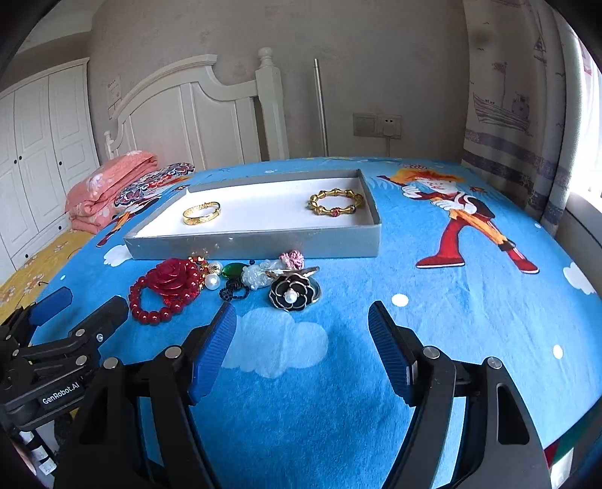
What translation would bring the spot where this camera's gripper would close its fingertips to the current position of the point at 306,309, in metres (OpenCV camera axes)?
(0.001, 0.006, 0.031)

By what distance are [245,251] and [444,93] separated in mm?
831

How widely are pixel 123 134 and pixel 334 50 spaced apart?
144.1 cm

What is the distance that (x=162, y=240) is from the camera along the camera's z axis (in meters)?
0.213

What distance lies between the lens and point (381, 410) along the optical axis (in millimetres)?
93

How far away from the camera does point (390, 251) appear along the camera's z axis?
0.670ft

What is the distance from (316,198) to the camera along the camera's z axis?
294mm

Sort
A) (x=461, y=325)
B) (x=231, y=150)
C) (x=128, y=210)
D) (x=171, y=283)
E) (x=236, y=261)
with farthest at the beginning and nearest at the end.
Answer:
(x=231, y=150) > (x=128, y=210) > (x=236, y=261) > (x=171, y=283) > (x=461, y=325)

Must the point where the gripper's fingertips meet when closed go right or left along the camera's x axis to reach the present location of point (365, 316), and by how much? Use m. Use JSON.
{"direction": "right", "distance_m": 0.041}

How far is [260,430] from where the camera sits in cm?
9.0

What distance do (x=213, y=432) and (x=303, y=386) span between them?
0.190 feet

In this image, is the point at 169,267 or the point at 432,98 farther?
the point at 432,98

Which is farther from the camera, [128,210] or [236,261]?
[128,210]

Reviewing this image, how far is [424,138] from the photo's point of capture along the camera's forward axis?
67.7cm

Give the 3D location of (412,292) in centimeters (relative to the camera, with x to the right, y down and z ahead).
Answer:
(8.3, 3.3, 15.9)

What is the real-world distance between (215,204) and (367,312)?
273 mm

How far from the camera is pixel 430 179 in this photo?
1.205 feet

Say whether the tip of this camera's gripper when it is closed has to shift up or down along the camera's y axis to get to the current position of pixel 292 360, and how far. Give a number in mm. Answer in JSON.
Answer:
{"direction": "down", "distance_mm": 30}

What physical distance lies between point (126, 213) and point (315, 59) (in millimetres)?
719

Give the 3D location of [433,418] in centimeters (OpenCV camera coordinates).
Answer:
(3.5, 4.5, 4.2)

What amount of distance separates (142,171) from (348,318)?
1.337m

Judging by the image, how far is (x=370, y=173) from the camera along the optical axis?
404 mm

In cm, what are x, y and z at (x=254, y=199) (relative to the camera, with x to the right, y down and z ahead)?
(-7.0, -7.2, 32.9)

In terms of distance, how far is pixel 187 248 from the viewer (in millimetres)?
215

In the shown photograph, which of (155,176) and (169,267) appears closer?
(169,267)

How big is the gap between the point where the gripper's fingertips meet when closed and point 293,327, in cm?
2.5

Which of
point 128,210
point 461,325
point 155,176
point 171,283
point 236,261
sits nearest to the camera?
point 461,325
